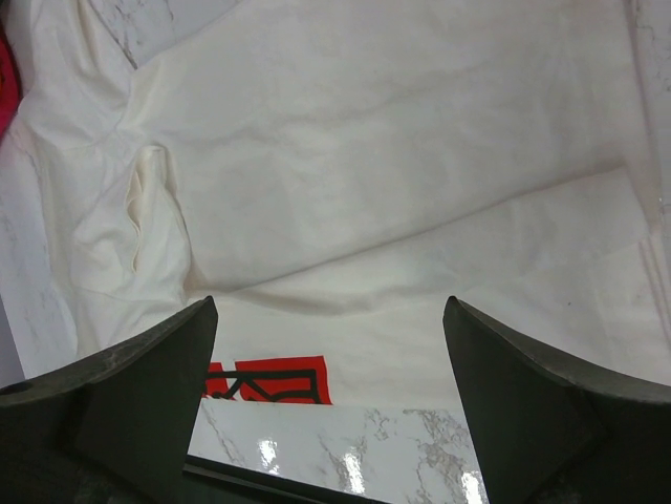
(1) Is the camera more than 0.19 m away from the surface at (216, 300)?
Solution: yep
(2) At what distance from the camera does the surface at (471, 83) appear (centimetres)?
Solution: 23.4 cm
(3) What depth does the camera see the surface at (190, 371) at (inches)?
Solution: 4.8 in
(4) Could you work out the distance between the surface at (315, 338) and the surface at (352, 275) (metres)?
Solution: 0.067 m
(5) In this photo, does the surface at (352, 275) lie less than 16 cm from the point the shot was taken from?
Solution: nope
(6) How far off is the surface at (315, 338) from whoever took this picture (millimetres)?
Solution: 333 mm
